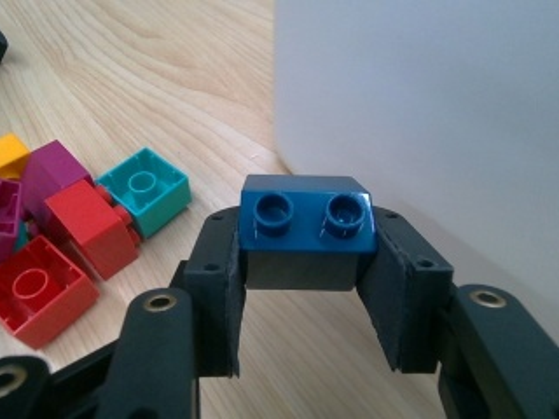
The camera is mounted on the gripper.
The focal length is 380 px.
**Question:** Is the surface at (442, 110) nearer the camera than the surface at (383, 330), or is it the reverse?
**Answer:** surface at (383, 330)

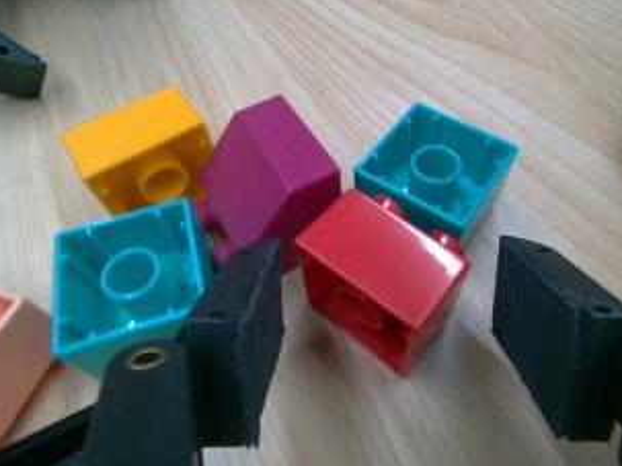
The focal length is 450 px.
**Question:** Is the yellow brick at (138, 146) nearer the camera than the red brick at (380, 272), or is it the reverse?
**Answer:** red brick

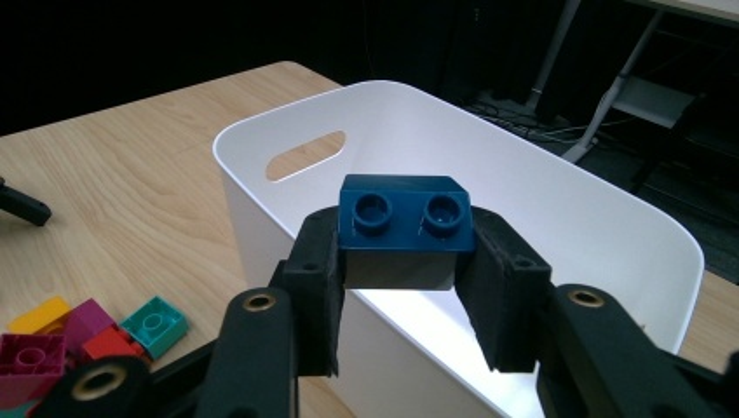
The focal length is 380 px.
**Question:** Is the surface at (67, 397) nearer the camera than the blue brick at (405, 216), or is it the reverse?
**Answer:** surface at (67, 397)

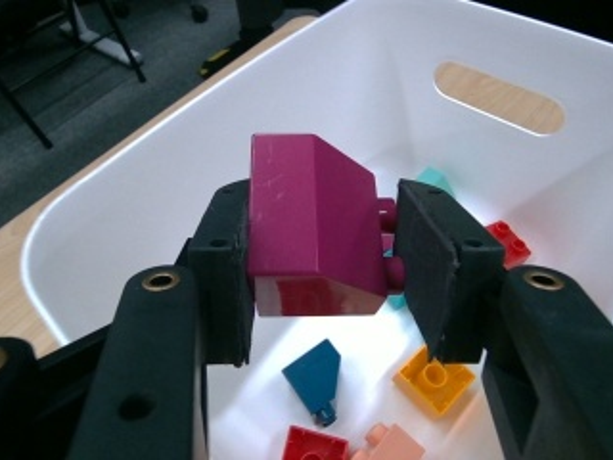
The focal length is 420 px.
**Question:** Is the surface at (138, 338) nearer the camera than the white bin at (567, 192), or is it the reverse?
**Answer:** surface at (138, 338)

